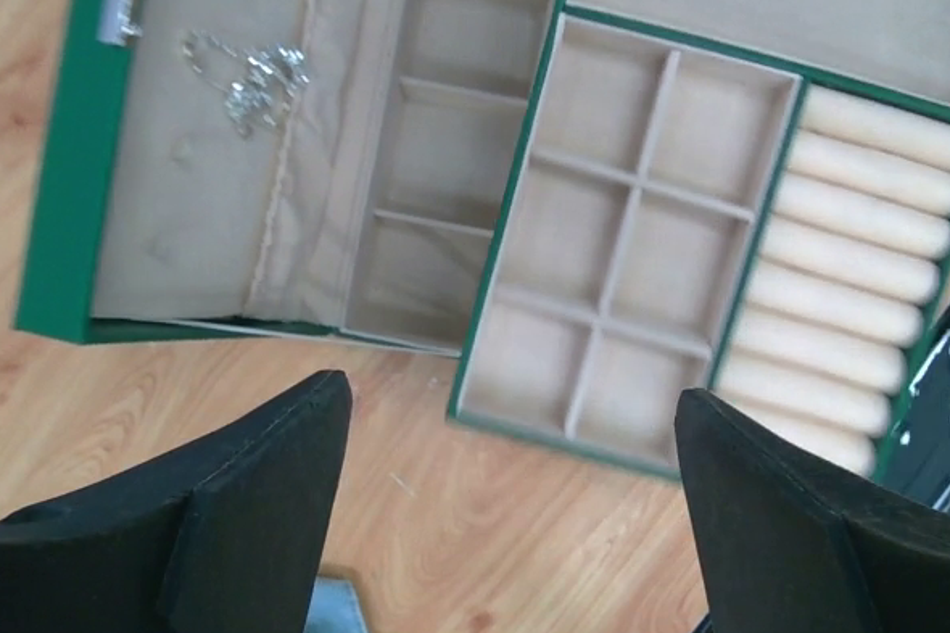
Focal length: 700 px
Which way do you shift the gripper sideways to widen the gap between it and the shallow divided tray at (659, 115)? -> left
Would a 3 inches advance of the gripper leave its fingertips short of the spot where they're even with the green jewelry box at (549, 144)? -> Yes.
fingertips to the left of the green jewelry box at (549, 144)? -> Yes.
